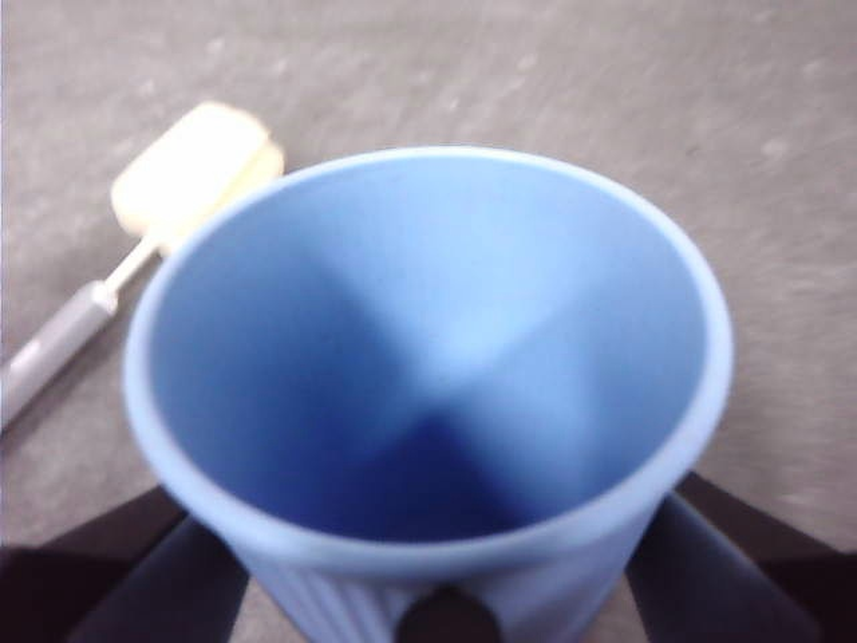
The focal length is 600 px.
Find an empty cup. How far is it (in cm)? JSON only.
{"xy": [430, 374], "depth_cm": 13.5}
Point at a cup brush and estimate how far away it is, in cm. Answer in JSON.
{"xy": [174, 200], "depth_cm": 27.3}
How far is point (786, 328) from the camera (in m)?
0.23
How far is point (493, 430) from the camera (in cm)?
13.9
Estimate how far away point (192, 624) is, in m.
0.09
